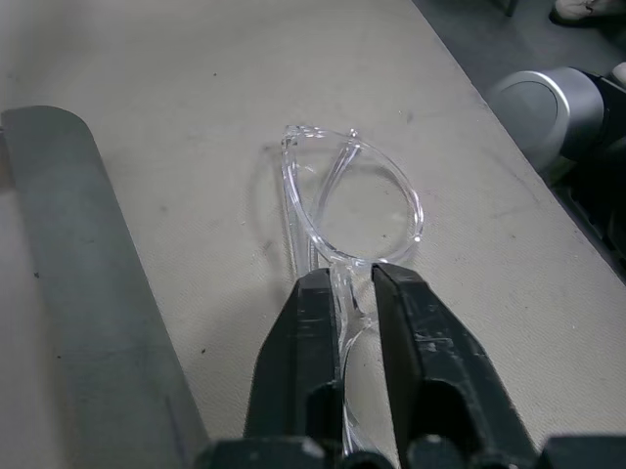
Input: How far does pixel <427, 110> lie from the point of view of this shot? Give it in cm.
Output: 16.9
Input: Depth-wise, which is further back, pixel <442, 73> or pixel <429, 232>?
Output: pixel <442, 73>
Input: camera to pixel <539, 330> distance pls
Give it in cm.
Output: 12.5
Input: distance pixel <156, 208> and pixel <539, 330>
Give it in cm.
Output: 13.6
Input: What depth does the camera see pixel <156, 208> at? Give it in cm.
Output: 13.6
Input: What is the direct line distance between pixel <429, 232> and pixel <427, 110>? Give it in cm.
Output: 6.1
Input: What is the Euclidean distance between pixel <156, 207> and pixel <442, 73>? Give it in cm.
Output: 14.1
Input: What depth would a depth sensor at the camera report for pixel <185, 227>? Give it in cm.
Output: 13.3
